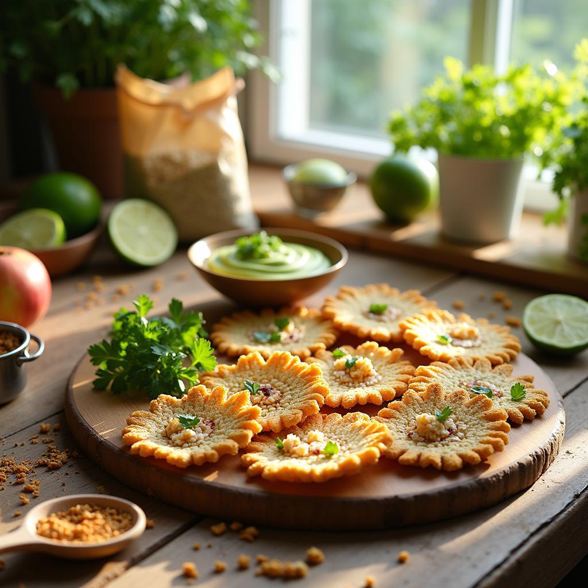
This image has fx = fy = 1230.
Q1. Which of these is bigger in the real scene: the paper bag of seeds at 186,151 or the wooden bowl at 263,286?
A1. The paper bag of seeds is physically larger.

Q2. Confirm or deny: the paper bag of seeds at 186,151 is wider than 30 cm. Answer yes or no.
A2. no

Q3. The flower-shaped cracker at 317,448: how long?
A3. It's 10.2 cm long.

